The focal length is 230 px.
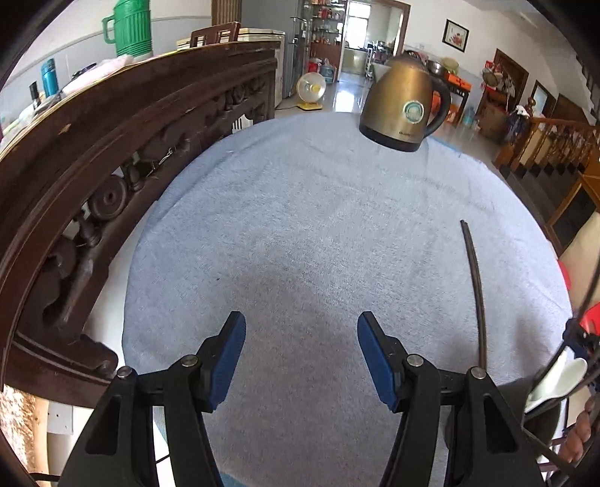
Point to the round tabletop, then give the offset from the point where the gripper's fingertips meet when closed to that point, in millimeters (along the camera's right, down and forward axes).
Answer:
[300, 225], offset (2, -73, 142)

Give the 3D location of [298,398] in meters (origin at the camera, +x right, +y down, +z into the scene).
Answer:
(-0.001, 0.117, 0.165)

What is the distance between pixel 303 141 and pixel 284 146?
0.046 meters

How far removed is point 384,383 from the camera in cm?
7.2

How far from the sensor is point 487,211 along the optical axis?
34.0 centimetres

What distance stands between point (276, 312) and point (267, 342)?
30 millimetres

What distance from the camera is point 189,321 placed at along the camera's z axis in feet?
0.639

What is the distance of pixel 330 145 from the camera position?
40.1 centimetres

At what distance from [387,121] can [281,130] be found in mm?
223

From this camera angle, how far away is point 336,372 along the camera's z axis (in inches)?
7.07

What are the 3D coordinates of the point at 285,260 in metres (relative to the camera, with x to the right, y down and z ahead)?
(-0.015, 0.003, 0.242)

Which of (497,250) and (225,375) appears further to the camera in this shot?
(497,250)

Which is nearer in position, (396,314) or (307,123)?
(396,314)

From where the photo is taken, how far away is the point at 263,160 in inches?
13.92

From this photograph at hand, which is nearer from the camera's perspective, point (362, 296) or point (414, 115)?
point (362, 296)

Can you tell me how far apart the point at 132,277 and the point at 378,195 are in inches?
13.64

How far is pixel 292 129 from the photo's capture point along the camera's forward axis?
1.427 feet

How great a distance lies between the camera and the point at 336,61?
292.9 centimetres
